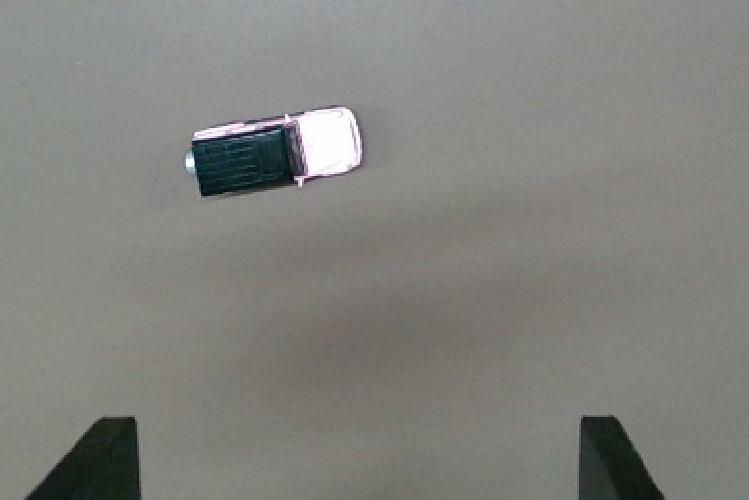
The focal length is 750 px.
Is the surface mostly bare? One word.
Yes
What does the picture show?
A toy vehicle with a dark roof and a pale pink hood sits on a plain grey surface, with two dark gripper fingers at the bottom edge.
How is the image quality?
Slightly soft and grainy, with bright areas washed out.
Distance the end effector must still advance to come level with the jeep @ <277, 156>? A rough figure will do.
about 39cm
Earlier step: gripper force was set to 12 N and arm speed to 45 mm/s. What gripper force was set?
The gripper force was set to 12 N.
